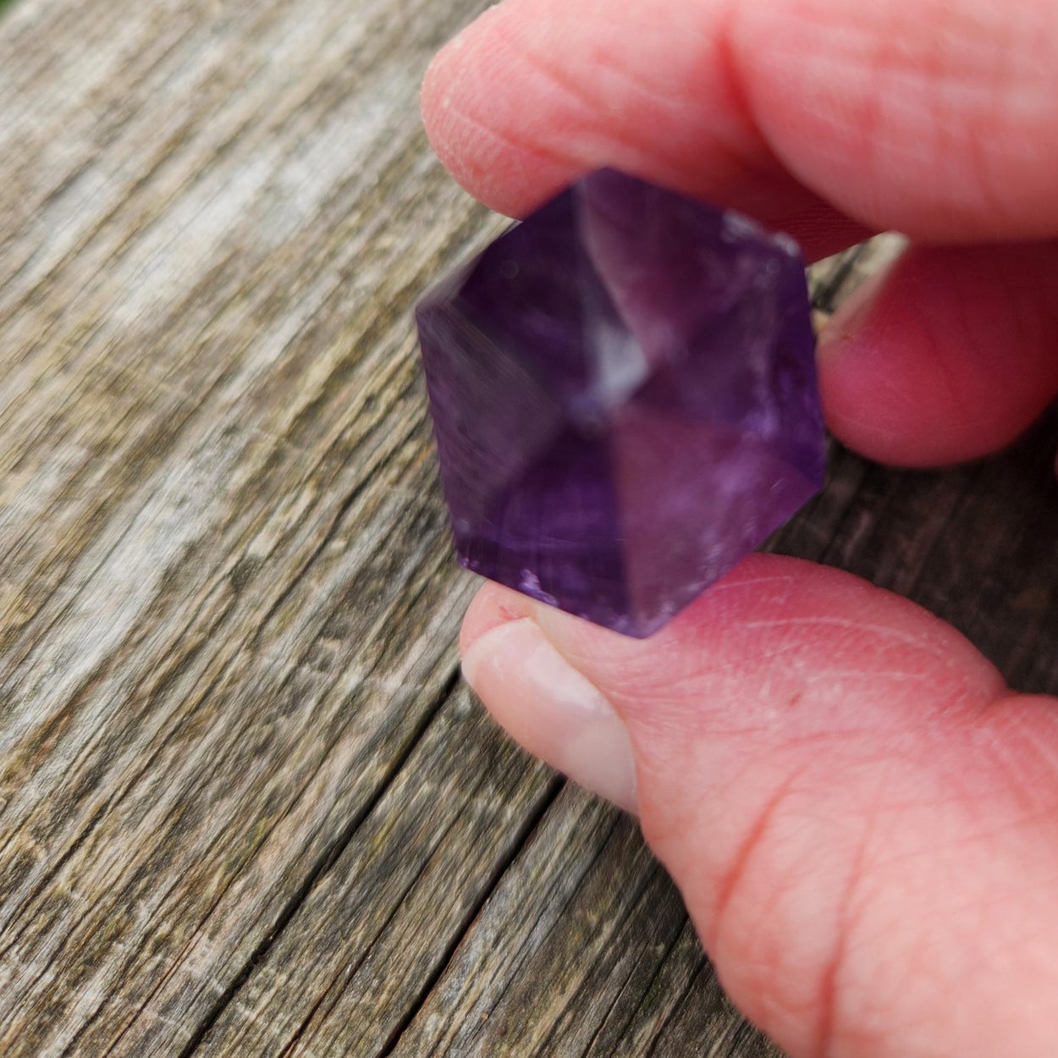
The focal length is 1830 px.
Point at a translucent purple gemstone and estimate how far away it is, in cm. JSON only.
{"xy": [622, 398], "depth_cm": 10.0}
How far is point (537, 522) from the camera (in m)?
0.108
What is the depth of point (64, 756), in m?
0.124
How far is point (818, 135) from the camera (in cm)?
11.8
